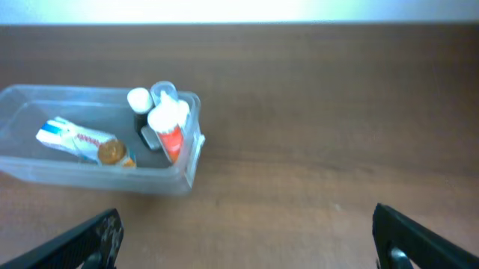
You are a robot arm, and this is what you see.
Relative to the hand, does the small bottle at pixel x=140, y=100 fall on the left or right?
left
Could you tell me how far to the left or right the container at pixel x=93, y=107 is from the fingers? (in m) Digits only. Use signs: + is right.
-0.242
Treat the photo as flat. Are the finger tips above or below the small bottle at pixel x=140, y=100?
below
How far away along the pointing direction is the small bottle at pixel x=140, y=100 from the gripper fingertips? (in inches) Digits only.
9.8
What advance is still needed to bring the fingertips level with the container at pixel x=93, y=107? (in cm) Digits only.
31.2
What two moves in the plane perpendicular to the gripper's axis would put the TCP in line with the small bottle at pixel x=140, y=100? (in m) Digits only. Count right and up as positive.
(-0.135, -0.025)
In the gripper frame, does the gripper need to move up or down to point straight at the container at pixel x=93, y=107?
down
